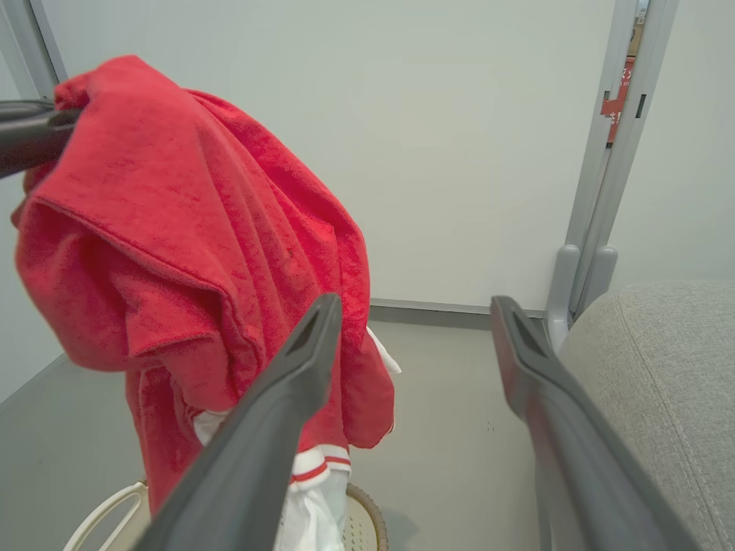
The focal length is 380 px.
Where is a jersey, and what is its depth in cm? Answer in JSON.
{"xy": [180, 230], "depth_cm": 13.7}
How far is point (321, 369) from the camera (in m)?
0.090
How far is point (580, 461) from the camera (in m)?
0.062
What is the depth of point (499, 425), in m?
0.640
